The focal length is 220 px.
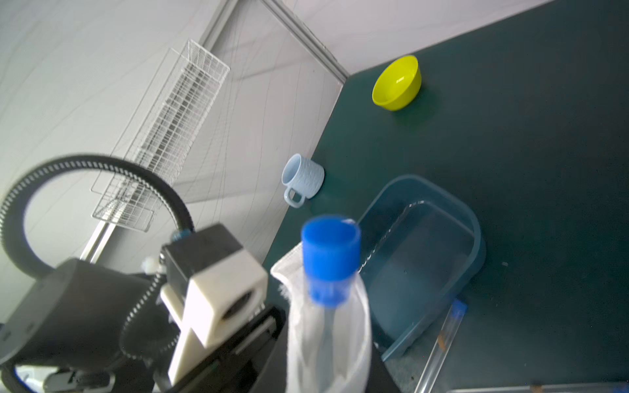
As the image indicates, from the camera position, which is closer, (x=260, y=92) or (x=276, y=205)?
(x=260, y=92)

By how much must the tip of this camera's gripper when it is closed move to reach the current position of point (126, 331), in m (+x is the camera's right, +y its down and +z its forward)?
(-0.134, 0.035, 0.051)

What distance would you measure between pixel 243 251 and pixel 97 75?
63.7 cm

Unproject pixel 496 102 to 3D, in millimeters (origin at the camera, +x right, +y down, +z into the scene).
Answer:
(280, -133, 351)

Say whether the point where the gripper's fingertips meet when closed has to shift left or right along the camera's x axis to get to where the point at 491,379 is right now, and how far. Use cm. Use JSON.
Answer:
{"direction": "right", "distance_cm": 17.7}

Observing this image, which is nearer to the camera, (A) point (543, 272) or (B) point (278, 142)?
(A) point (543, 272)

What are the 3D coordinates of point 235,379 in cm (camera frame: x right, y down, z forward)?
(-4.9, 10.1, 12.7)

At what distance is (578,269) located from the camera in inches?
8.72

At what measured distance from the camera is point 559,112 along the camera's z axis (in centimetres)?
28.5

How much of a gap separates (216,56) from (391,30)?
46.4cm

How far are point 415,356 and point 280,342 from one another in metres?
0.300

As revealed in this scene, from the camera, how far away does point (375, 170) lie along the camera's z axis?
48.5 cm

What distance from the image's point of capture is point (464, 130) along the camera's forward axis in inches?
14.64

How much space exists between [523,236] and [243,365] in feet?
1.048

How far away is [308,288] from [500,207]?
1.061 feet

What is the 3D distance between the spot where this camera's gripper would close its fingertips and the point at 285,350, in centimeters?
2.7

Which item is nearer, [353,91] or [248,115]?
[248,115]

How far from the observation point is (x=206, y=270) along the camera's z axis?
0.106m

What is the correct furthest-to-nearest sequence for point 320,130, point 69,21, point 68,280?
1. point 320,130
2. point 69,21
3. point 68,280

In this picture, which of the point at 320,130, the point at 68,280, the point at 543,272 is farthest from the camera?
the point at 320,130

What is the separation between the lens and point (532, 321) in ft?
0.753

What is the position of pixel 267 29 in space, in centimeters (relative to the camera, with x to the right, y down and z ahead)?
(-15.7, -44.7, 64.6)

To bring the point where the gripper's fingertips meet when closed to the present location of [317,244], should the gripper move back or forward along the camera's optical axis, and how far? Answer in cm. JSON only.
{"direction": "back", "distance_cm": 2.6}

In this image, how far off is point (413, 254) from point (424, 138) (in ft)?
0.691

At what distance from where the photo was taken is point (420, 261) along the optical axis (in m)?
0.335

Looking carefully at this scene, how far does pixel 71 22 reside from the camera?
454 mm

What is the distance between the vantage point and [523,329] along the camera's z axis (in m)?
0.232
